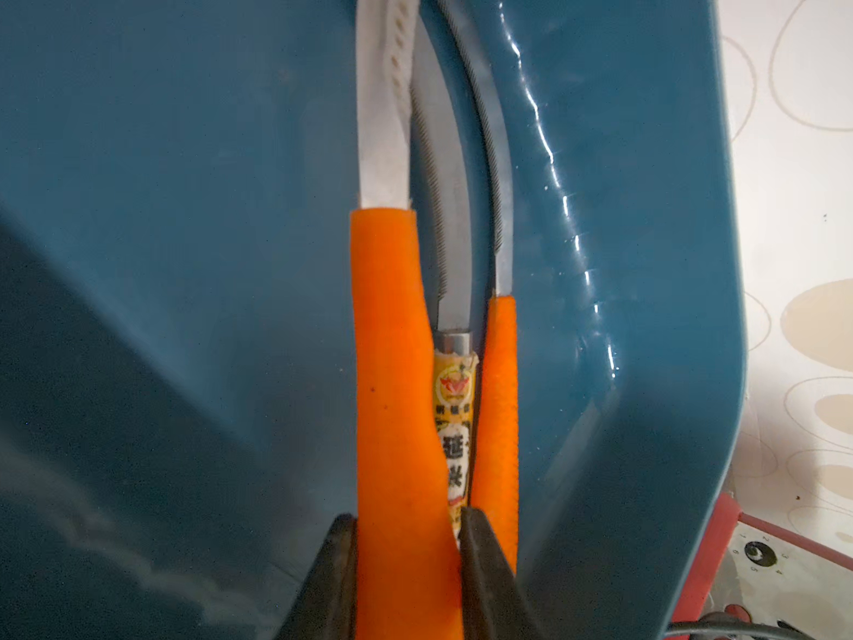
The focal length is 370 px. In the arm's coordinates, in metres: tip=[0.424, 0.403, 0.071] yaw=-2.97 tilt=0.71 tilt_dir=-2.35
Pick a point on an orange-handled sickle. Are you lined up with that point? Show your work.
Orange-handled sickle: at (408, 564)
Where the gripper would land, going straight down: (339, 463)
Gap right in the image ≈ -0.011 m (measured parallel to the ground, though from here the point appears right of the landing spot)
Gap up in the image ≈ 0.005 m (measured parallel to the ground, though from here the point appears below the landing spot)
Image right, in the arm's axes = (cos(yaw), sin(yaw)) = (cos(-2.97), sin(-2.97)) = (-0.985, -0.171)
Image up, in the arm's axes = (-sin(yaw), cos(yaw)) = (0.171, -0.985)
Move = gap right × image right + gap up × image up = -0.011 × (-0.985, -0.171) + 0.005 × (0.171, -0.985) = (0.012, -0.003) m
Goal = tip + move = (0.424, 0.403) + (0.012, -0.003) = (0.436, 0.400) m
Distance to move = √(0.012² + (-0.003)²) = 0.012 m
Lined up (within 0.02 m)? 0.012 < 0.02, so yes
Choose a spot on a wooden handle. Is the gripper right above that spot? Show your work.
Wooden handle: at (495, 471)
Where the gripper would land, going straight down: (339, 463)
Gap right in the image ≈ 0.070 m
Gap up in the image ≈ -0.016 m
Image right, in the arm's axes = (cos(yaw), sin(yaw)) = (cos(-2.97), sin(-2.97)) = (-0.985, -0.171)
Image up, in the arm's axes = (-sin(yaw), cos(yaw)) = (0.171, -0.985)
Move = gap right × image right + gap up × image up = 0.070 × (-0.985, -0.171) + (-0.016) × (0.171, -0.985) = (-0.072, 0.004) m
Goal = tip + move = (0.424, 0.403) + (-0.072, 0.004) = (0.352, 0.407) m
Distance to move = √((-0.072)² + 0.004²) = 0.072 m
Lined up (within 0.02 m)? 0.072 ≥ 0.02, so no
